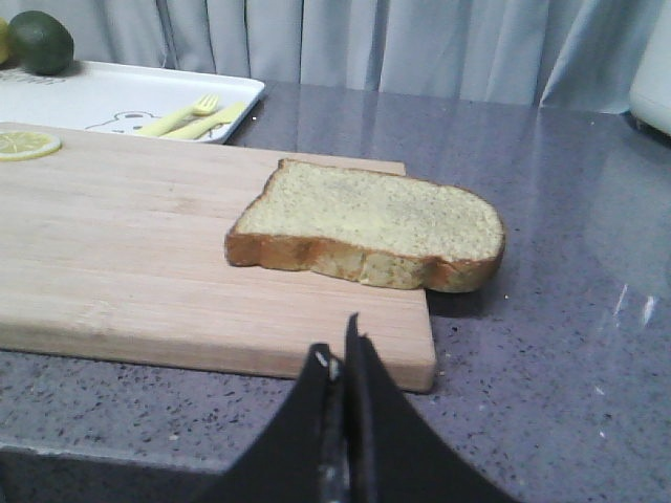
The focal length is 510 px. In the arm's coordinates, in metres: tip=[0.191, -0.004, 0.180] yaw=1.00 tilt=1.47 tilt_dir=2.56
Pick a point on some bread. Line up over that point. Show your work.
Bread: at (372, 222)
Going straight down, the gripper lands: below the image
Error right in the image ≈ 0.020 m
Error up in the image ≈ 0.163 m
Image right, in the arm's axes = (cos(yaw), sin(yaw)) = (cos(1.00), sin(1.00)) = (0.540, 0.841)
Image up, in the arm's axes = (-sin(yaw), cos(yaw)) = (-0.841, 0.540)
Move = error right × image right + error up × image up = 0.020 × (0.540, 0.841) + 0.163 × (-0.841, 0.540) = (-0.126, 0.105) m
New position = tip + move = (0.191, -0.004) + (-0.126, 0.105) = (0.065, 0.101) m
Distance to move = √((-0.126)² + 0.105²) = 0.164 m
Already lined up (within 0.02 m)? 0.164 ≥ 0.02, so no
